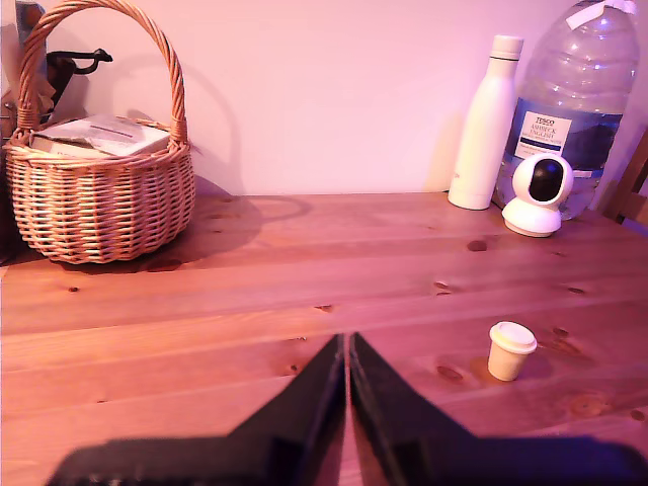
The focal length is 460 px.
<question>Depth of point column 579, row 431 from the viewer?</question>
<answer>Roughly 347 millimetres from the viewpoint.</answer>
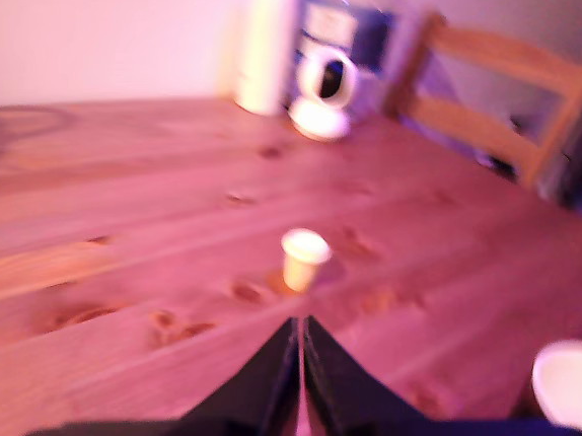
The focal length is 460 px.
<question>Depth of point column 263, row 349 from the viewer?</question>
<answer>Roughly 108 millimetres from the viewpoint.</answer>
